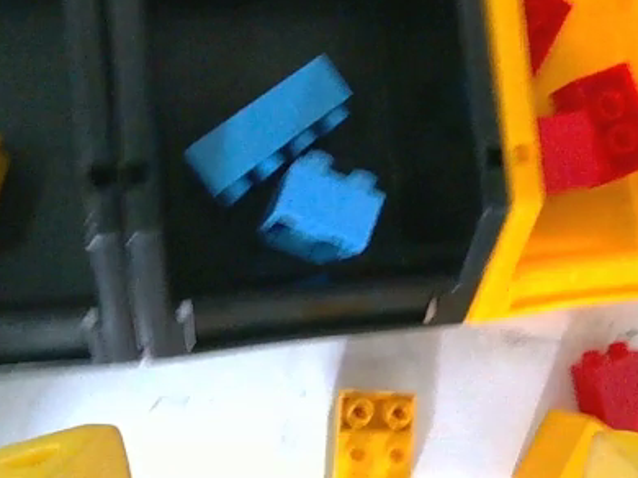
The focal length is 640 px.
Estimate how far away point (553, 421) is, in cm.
28.3
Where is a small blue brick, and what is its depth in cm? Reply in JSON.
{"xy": [303, 108], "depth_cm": 23.9}
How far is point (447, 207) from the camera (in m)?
0.236
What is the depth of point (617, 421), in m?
0.281
